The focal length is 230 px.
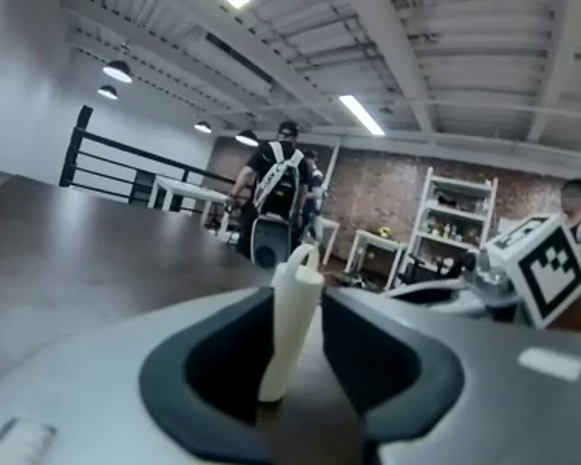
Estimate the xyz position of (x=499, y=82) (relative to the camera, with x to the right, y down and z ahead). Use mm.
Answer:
(2369, -1527, 1692)

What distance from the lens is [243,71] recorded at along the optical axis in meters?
2.879

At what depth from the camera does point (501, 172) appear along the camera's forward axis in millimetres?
2740

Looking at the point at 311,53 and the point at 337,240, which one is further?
the point at 337,240

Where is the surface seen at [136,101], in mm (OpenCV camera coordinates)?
(-3691, -2924, 4309)

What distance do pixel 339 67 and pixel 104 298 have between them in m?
3.326

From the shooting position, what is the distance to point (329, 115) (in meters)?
3.794

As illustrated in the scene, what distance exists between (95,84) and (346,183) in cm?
608.6

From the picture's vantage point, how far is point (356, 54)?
2.184 m

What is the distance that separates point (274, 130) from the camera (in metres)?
4.800

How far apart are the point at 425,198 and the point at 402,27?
7.162ft

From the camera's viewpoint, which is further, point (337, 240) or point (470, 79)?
point (337, 240)

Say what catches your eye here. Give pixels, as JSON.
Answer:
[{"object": "bottle", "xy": [295, 317]}]

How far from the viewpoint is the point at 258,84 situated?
10.451 feet

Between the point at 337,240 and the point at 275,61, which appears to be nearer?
the point at 275,61

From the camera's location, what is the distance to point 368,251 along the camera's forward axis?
12.800ft

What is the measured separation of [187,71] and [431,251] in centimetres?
509.1

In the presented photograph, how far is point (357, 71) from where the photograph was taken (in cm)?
253.1
